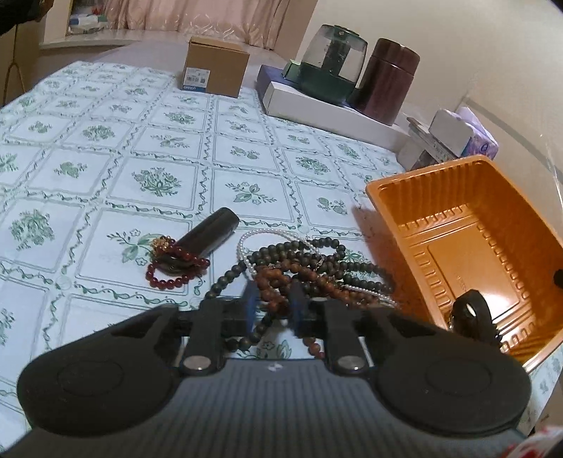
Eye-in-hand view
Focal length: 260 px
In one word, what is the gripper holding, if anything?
Nothing
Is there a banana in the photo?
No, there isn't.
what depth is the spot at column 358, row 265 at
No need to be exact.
24 centimeters or so.
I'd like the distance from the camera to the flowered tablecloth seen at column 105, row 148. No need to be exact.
Looks like 24 centimeters.
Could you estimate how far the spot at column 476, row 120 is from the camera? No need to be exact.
Looks like 35 centimeters.
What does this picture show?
Strings of beads and a dark cylindrical object lie on a flower-patterned tablecloth, with an orange container to the right, several items at the back and a black gripper in the foreground.
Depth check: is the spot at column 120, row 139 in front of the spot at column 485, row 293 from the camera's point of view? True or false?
False.
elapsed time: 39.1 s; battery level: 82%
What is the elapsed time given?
39.1 s
